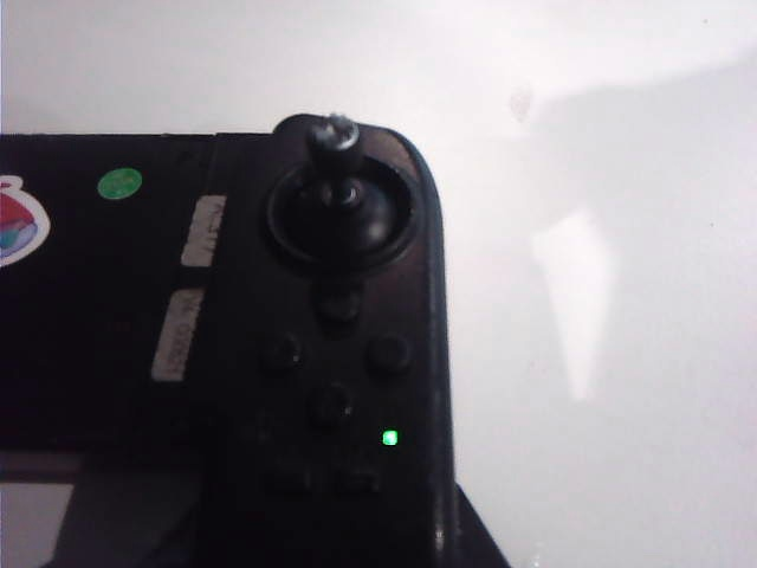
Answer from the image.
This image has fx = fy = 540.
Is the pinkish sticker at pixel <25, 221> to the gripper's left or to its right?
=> Hmm, left.
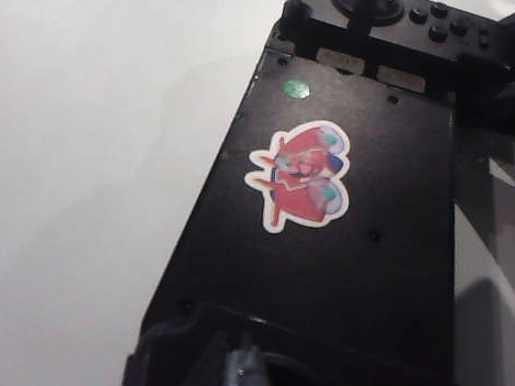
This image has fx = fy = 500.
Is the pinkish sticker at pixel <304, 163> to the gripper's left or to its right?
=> Hmm, right.
